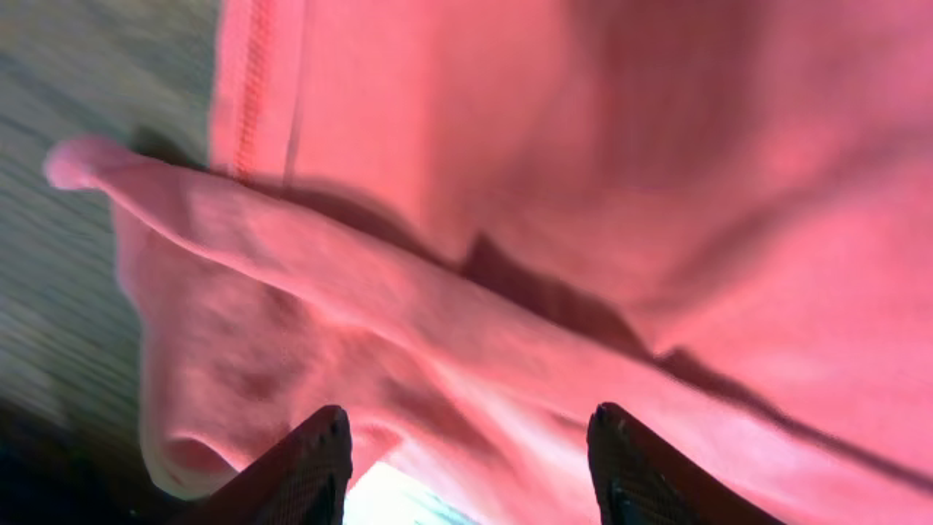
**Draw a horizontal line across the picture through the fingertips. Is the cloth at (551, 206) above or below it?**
The cloth at (551, 206) appears above the fingertips in the picture.

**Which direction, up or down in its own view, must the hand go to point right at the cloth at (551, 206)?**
I'd say up.

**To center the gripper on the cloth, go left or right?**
Right, no doubt.

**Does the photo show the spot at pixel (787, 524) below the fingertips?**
Yes.

